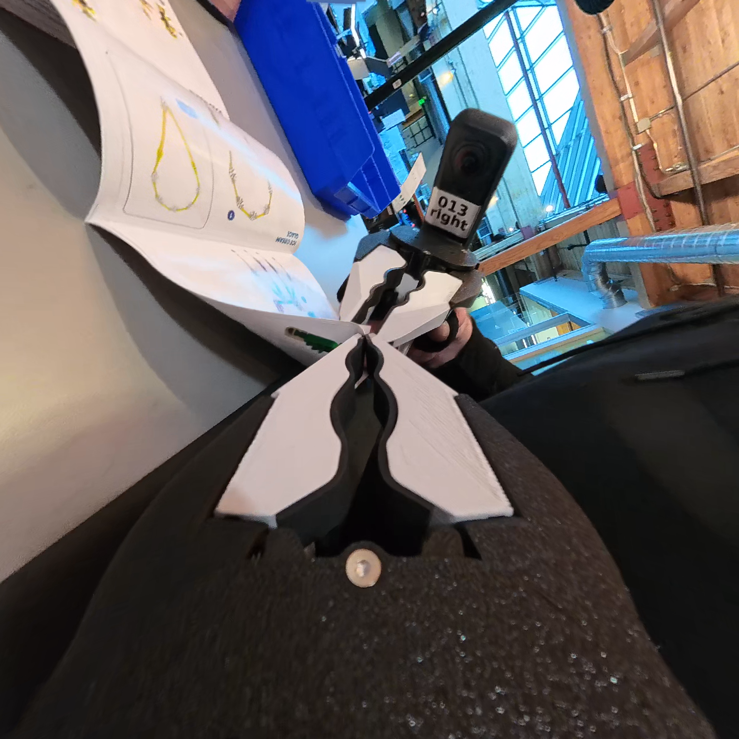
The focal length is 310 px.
1. Which of the two, the spot at (425, 686) or the spot at (47, 183), is further from the camera?
A) the spot at (425, 686)
B) the spot at (47, 183)
B)
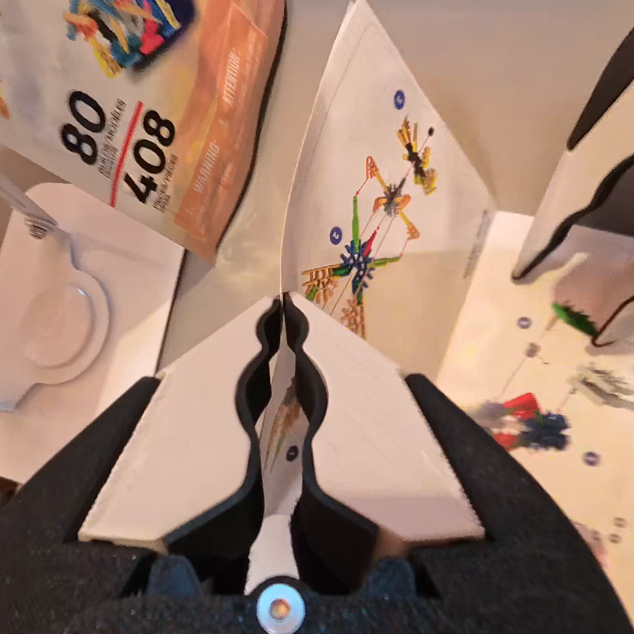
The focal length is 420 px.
2. Which of the two, the spot at (348, 569) or the spot at (314, 262), is further from the camera?
A) the spot at (348, 569)
B) the spot at (314, 262)
B)
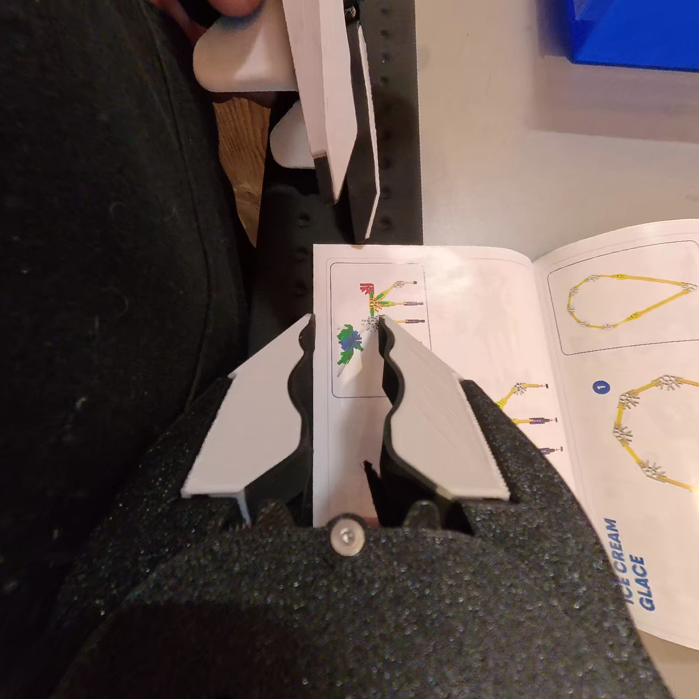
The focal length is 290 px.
3. Which of the two, the spot at (616, 111) or the spot at (620, 382), is further from the camera?
A) the spot at (616, 111)
B) the spot at (620, 382)
A)
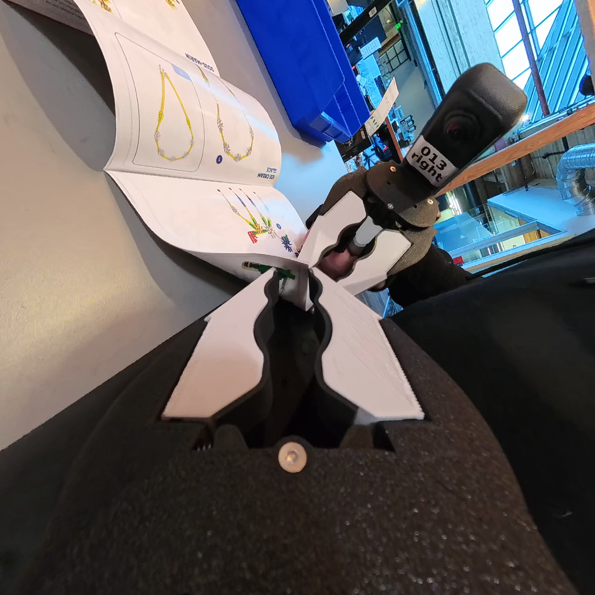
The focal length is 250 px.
4. Which of the two, the spot at (37, 82) or the spot at (465, 340), is further from the camera?
A) the spot at (465, 340)
B) the spot at (37, 82)
A)
